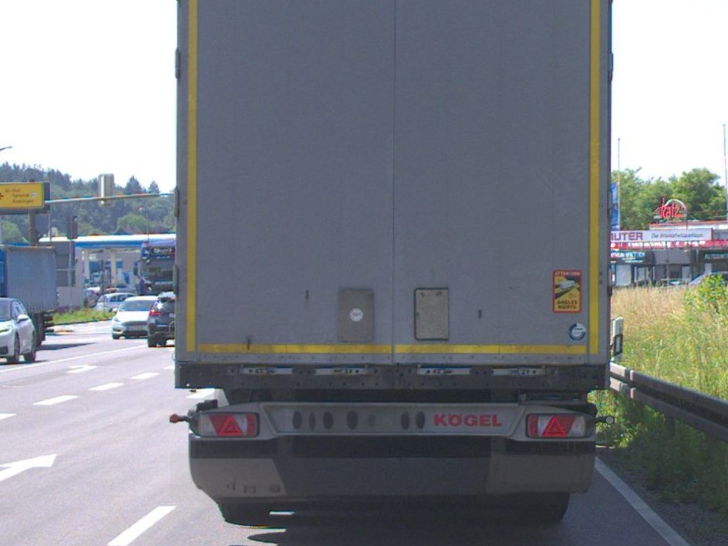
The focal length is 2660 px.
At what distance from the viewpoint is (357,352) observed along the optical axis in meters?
15.2

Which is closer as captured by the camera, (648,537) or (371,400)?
(648,537)

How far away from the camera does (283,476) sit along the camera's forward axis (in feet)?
50.1

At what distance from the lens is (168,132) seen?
596 inches

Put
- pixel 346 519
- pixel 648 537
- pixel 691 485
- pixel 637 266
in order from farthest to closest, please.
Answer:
pixel 691 485 > pixel 346 519 > pixel 648 537 > pixel 637 266

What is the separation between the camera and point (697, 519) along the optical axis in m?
18.8

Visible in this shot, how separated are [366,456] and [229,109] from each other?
7.56ft

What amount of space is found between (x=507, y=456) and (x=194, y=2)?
3388mm

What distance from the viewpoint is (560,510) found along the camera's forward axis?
1775cm

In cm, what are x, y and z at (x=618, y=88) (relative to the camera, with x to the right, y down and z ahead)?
(146, -105, 1519)

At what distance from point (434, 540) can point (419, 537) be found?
18cm

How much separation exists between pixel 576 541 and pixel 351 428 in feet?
7.26

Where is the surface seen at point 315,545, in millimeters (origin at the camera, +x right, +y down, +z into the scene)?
(-297, 1650, 16229)

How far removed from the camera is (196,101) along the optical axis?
15.0 metres

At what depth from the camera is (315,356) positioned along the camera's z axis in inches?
597

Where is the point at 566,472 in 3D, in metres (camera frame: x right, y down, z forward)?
(1.16, 1.14, 15.25)

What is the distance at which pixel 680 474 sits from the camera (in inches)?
861

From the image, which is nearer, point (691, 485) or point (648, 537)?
point (648, 537)

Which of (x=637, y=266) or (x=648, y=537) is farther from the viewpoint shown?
(x=648, y=537)

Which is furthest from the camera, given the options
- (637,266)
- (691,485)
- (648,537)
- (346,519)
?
(691,485)

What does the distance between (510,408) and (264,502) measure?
2887mm

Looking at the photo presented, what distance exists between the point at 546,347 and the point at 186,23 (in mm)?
2746

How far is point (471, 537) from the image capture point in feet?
56.7
